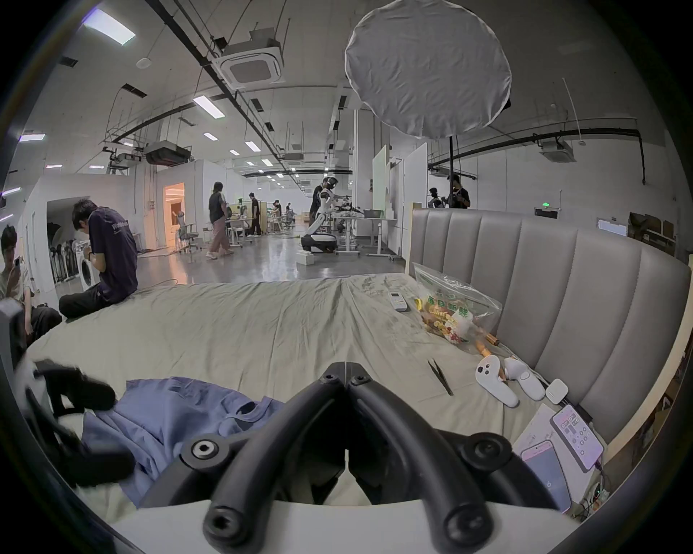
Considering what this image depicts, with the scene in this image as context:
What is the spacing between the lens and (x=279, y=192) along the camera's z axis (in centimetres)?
635.4

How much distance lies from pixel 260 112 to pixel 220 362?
785.3 centimetres

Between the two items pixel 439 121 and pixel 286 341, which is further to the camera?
pixel 439 121

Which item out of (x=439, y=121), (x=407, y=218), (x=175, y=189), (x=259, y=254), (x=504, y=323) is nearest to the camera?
(x=504, y=323)

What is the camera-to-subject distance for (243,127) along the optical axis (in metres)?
5.070

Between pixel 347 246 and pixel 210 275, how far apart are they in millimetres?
2514

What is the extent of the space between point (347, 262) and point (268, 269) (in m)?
1.262

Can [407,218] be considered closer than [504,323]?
No

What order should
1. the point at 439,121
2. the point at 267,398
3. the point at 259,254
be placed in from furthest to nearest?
the point at 259,254 → the point at 439,121 → the point at 267,398

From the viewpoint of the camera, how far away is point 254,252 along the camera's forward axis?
163.98 inches

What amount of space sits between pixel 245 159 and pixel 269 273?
19.281 feet

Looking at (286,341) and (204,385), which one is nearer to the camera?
(204,385)

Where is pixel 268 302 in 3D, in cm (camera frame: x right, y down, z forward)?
(-29.3, 9.2, 72.6)

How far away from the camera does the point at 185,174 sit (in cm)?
485.7

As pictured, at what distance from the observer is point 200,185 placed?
510.1 cm

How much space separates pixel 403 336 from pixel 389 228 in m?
3.743

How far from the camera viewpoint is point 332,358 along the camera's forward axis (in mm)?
442

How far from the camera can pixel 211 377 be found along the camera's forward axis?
34.3 cm

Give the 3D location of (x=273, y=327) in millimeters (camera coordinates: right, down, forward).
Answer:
(-212, 146, 558)

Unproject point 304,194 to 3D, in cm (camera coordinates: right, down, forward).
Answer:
(-142.7, -281.8, 648.9)

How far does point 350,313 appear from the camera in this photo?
2.129 feet

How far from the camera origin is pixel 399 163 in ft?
10.606

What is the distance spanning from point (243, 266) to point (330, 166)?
202.74 inches
